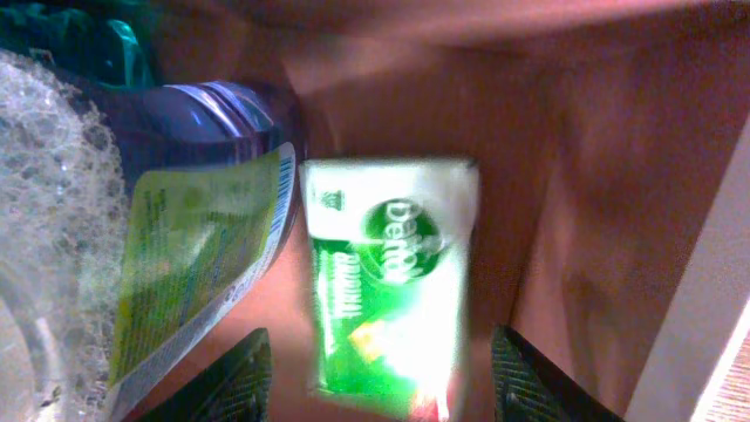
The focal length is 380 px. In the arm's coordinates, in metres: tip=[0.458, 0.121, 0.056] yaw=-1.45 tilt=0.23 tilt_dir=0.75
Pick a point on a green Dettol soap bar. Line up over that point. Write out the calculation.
Green Dettol soap bar: pixel (389, 206)
Where the gripper would land: (383, 295)
Offset right in the picture ≈ 0.002 m
Offset up in the picture ≈ 0.029 m
Picture right, in the arm's axes = (cos(yaw), sin(yaw)) = (cos(-1.45), sin(-1.45)) = (0.121, -0.993)
Picture up, in the arm's axes = (-sin(yaw), cos(yaw)) = (0.993, 0.121)
Move = offset right × picture right + offset up × picture up = 0.002 × (0.121, -0.993) + 0.029 × (0.993, 0.121) = (0.029, 0.002) m
New position = tip + move = (0.458, 0.121) + (0.029, 0.002) = (0.487, 0.123) m
Length of the move = √(0.029² + 0.002²) = 0.029 m
Already lined up (within 0.02 m)? 0.029 ≥ 0.02, so no
